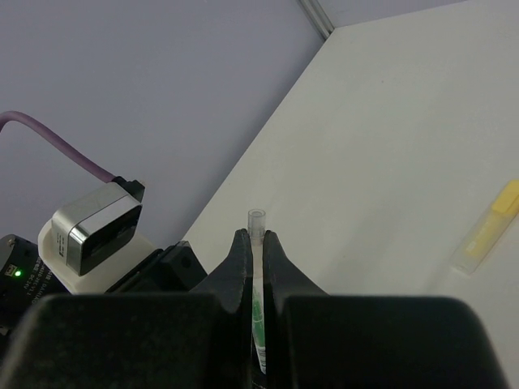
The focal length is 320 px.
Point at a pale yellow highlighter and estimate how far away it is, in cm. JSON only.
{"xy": [496, 219], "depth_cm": 33.3}
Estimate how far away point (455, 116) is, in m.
0.45
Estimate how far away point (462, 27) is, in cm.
52.6
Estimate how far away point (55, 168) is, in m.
0.60
